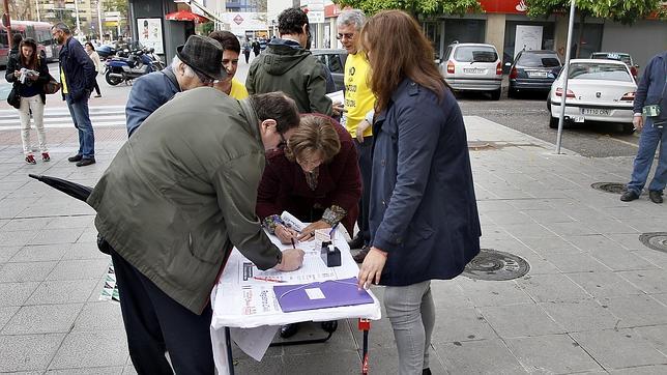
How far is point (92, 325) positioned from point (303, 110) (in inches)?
79.2

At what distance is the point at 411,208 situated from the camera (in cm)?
224

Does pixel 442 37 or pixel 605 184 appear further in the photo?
pixel 442 37

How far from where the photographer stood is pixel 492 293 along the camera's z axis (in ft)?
12.8

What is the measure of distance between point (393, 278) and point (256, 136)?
2.68 feet

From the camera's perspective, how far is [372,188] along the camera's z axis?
254cm

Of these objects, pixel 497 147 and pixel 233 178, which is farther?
pixel 497 147

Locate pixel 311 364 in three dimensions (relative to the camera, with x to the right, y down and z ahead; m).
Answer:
(-0.12, 0.95, 3.07)

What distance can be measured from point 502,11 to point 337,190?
24.0 meters

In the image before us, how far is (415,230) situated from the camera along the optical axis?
2.33 meters

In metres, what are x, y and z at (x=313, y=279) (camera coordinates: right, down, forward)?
(-0.08, 0.39, 2.41)

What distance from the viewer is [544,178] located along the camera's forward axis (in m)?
7.12

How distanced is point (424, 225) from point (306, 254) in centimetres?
67

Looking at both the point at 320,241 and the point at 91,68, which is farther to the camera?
the point at 91,68

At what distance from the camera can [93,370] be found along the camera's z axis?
3018 mm

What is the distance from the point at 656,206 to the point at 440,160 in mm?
4658

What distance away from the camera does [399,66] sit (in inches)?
88.5

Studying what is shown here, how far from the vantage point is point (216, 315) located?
6.90 ft

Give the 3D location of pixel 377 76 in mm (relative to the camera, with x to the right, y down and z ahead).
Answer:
(175, -443, 2281)

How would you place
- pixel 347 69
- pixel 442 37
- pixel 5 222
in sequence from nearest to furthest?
1. pixel 347 69
2. pixel 5 222
3. pixel 442 37

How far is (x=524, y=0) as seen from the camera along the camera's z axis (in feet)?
77.8

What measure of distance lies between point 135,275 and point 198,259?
39cm

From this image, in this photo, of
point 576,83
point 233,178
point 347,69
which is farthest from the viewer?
point 576,83
